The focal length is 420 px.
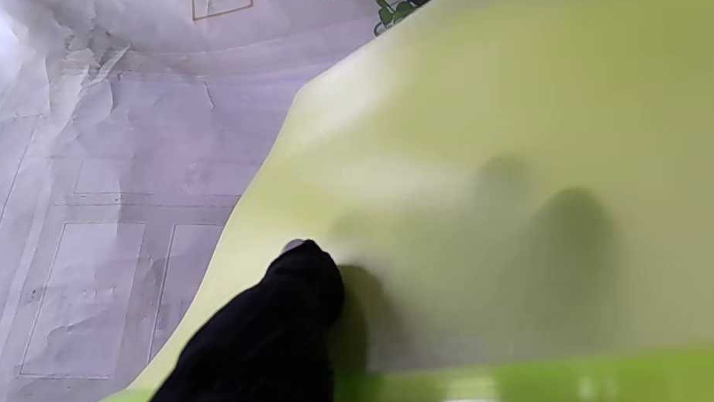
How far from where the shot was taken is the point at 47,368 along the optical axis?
536 mm

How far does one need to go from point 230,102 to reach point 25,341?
0.456m

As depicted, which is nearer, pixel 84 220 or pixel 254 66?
pixel 84 220

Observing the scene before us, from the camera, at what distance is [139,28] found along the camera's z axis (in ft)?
2.637

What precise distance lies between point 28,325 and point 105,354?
12.0 cm

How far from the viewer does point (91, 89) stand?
2.419ft

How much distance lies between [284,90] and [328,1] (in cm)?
16.9

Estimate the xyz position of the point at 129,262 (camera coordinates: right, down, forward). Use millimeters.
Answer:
(-325, 89, 598)

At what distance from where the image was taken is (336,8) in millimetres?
736

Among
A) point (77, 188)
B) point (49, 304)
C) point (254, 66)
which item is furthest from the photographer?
point (254, 66)

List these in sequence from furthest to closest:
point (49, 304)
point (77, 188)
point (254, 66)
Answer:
point (254, 66) > point (77, 188) > point (49, 304)

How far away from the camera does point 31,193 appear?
65.0 cm

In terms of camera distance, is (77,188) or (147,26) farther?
(147,26)

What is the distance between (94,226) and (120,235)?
0.045 m

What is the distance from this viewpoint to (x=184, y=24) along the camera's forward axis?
795 mm

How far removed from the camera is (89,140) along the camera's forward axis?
2.259ft

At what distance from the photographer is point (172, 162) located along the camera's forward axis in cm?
67.0

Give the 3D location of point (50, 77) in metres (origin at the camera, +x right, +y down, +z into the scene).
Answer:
(-0.539, -0.215, 0.754)

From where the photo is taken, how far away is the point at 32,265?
0.599 meters

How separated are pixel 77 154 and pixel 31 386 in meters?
0.348

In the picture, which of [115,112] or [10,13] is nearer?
[115,112]

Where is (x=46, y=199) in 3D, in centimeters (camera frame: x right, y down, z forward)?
(-47.3, -0.1, 64.3)

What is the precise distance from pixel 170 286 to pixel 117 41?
49.1 cm
